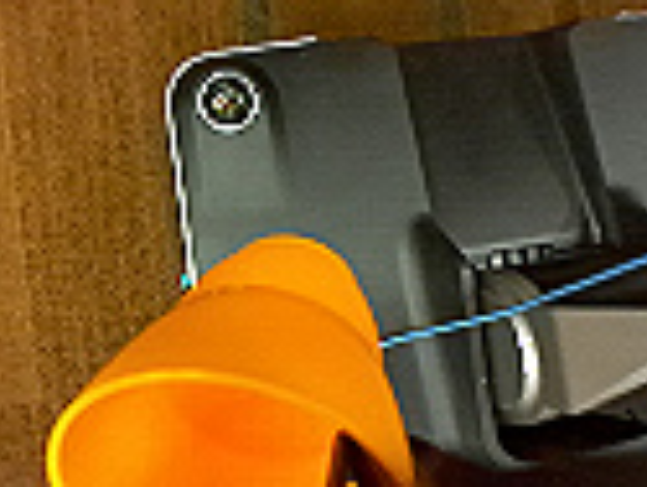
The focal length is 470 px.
line length the point at (571, 132) to the bright orange plastic bowl at (235, 375):
0.519 metres
the bright orange plastic bowl at (235, 375) depth:
0.092 metres
nearest pick (the point at (194, 126), the point at (183, 411)):
the point at (183, 411)
